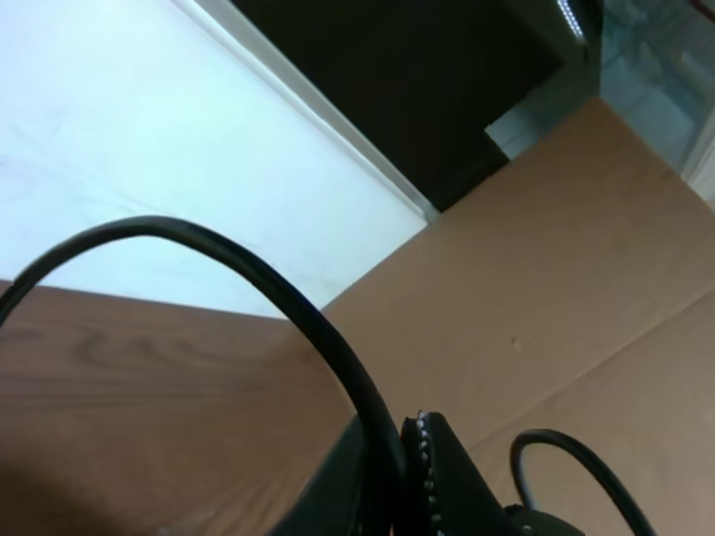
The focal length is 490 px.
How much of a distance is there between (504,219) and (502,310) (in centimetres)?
17.9

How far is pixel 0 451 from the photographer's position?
44.1 centimetres

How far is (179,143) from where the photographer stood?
1.722 ft

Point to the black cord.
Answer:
(142,228)

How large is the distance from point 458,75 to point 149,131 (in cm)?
56.9

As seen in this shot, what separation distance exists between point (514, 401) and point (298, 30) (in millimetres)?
711

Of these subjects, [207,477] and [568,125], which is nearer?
[207,477]

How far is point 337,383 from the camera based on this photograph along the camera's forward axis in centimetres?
104.7

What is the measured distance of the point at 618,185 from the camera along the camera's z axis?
2.784 ft

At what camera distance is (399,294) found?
1017mm

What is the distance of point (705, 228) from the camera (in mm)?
776

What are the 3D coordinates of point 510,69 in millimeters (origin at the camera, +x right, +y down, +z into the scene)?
(298, -387, 919)

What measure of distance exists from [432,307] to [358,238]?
21.3 cm

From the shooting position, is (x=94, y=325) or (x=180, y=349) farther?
(x=180, y=349)

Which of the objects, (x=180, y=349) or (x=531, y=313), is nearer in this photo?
(x=180, y=349)

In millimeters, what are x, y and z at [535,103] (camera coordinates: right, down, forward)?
(398, -368, 1050)

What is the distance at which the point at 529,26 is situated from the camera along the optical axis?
86.8cm

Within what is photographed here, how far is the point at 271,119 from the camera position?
1.852 feet
